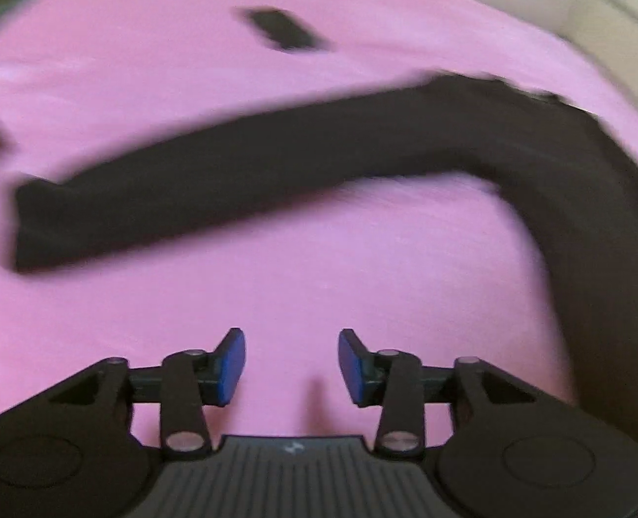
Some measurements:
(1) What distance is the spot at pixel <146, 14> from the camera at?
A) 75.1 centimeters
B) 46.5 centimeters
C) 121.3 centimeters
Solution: B
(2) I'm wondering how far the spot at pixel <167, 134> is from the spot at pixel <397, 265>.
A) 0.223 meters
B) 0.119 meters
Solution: A
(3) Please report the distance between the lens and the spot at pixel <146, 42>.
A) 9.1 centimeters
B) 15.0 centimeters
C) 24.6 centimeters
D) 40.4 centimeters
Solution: D
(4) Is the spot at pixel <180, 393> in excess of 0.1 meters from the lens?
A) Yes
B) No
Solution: B
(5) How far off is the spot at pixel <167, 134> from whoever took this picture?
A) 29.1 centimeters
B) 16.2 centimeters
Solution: A
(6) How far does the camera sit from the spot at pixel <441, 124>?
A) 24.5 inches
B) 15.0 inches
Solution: B
